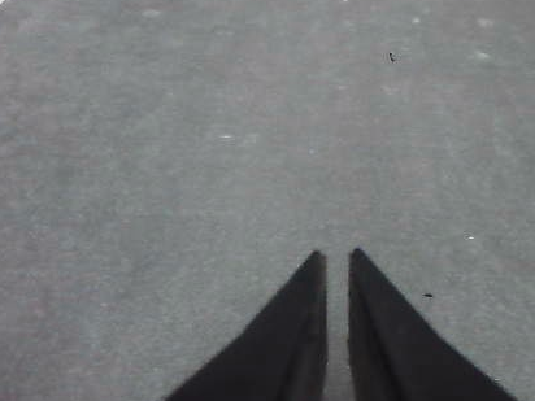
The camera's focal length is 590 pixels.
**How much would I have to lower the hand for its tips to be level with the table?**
0.117 meters.

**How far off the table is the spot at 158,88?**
0.000 meters.

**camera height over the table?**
0.209 meters.

